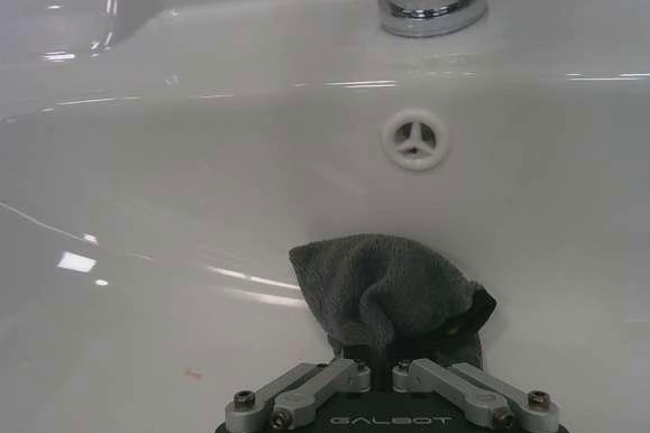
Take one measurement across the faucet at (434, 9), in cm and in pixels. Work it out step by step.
True size: about 4.8 cm
Edges: (380, 9), (486, 9)
Size in the image = 486 - 380 = 106 px
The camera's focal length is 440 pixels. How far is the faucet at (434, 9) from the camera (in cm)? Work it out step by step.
Distance = focal length * true size / size in the image = 440 * 4.8 / 106 = 19.9 cm
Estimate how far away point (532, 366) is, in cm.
21.3
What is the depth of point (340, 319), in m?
0.19
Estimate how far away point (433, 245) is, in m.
0.22
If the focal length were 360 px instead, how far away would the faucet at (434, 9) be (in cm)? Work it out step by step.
Distance = focal length * true size / size in the image = 360 * 4.8 / 106 = 16.3 cm
